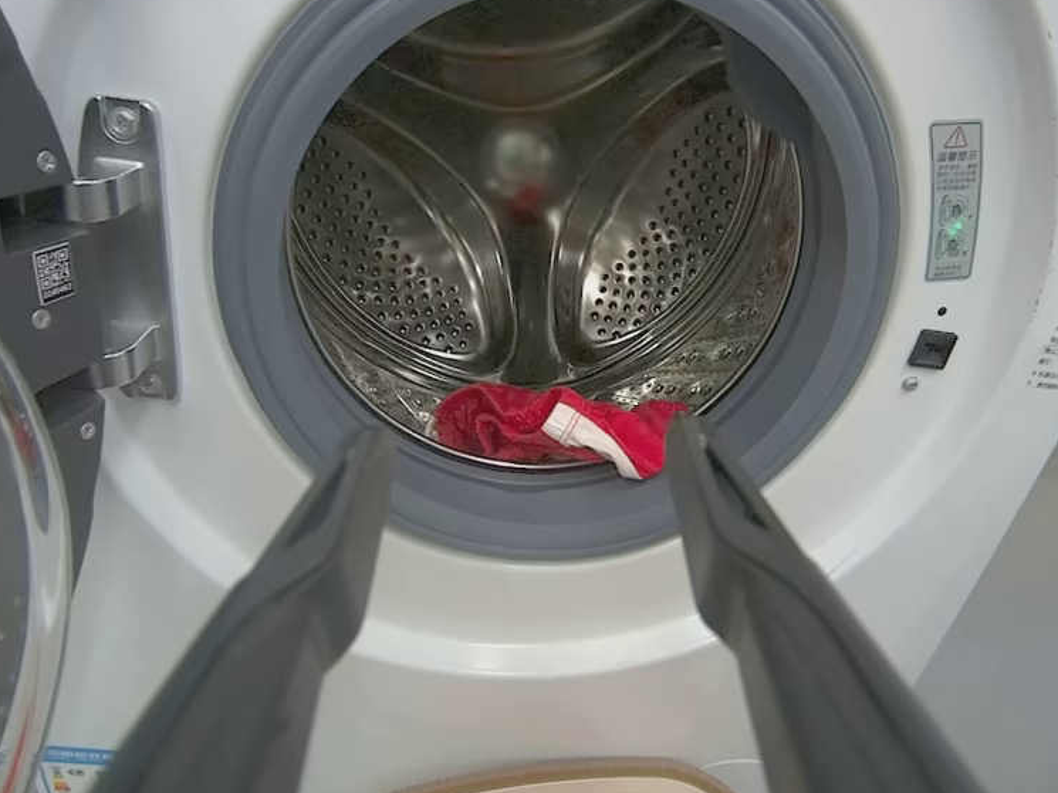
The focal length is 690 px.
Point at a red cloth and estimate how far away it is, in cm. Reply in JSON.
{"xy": [500, 421], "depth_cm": 47.7}
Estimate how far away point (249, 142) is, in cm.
28.8
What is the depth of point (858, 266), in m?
0.348
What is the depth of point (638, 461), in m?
0.420
